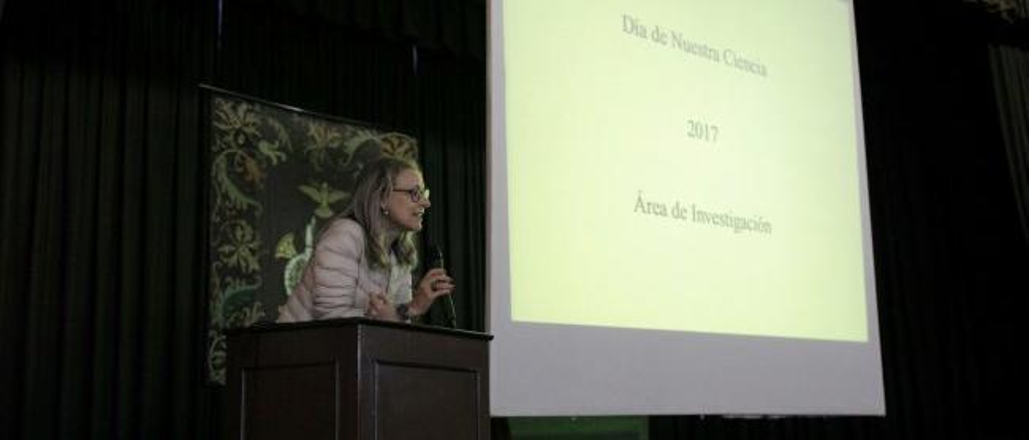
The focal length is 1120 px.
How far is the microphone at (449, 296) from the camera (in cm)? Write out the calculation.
Opposite edges: (435, 244), (454, 329)
Real size across the view ≈ 18.3 cm
Size in the image = √((454 − 435)² + (329 − 244)²) = 87 px
Distance = focal length × real size ÷ size in the image = 1120 × 18.3 ÷ 87 = 235.6 cm
